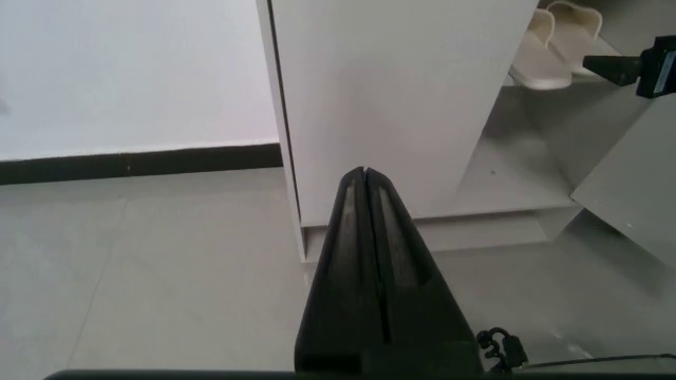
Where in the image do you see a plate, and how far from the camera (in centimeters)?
I don't see the plate anywhere in the frame.
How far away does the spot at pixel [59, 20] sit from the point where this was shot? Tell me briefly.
About 48.2 centimeters.
